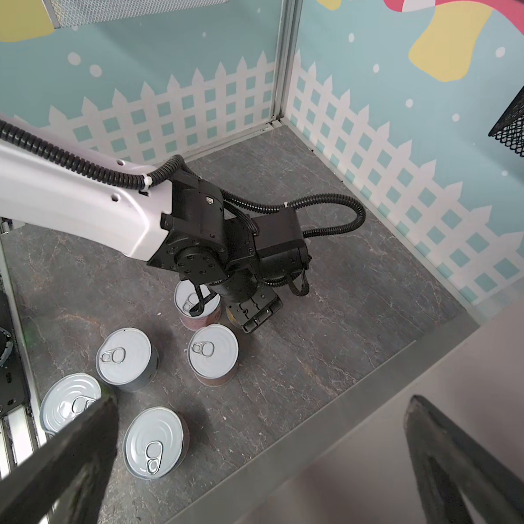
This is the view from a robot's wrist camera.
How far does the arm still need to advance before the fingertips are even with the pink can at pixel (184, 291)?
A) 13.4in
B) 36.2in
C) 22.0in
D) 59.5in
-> A
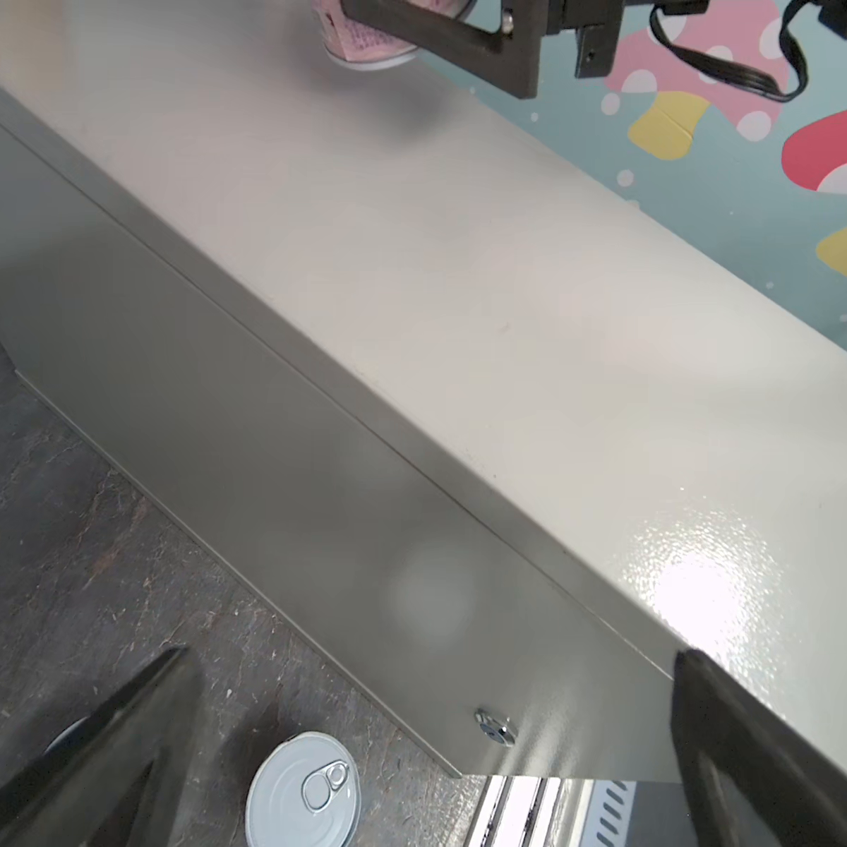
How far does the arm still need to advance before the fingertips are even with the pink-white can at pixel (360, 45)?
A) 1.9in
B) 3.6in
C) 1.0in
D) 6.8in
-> D
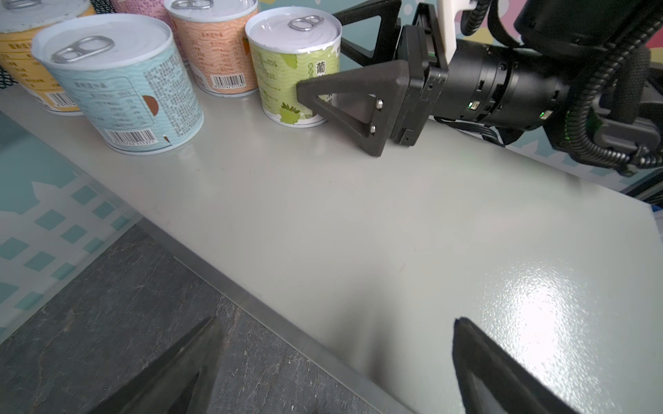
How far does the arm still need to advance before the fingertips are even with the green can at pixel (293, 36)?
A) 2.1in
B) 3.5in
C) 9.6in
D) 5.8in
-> D
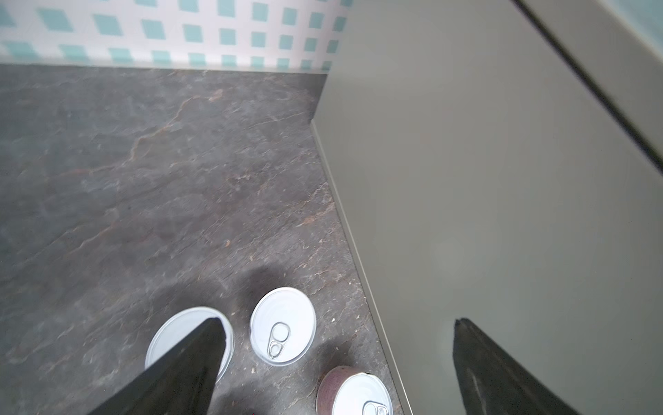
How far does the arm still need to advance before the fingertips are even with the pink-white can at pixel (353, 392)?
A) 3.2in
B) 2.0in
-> A
